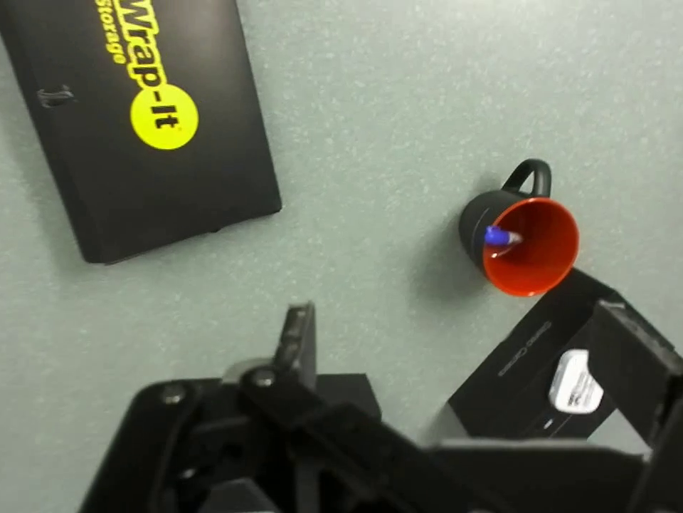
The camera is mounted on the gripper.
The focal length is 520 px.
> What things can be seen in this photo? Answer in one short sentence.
There is a black box with yellow lettering, a black mug with an orange-red inside holding a blue-tipped pen, another black box with a white item on it, and part of a black gripper.
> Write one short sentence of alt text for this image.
A wrist camera looks down past a black gripper at a mug and some black boxes.
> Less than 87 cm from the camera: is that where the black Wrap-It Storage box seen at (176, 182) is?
Yes
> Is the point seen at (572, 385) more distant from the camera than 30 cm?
Yes
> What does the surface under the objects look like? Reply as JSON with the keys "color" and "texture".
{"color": "pale grey-green", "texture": "speckled"}
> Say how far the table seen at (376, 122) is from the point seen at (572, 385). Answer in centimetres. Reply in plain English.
Roughly 30.4 cm in a straight line.
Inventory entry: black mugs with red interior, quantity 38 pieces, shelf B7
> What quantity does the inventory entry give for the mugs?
38 pieces
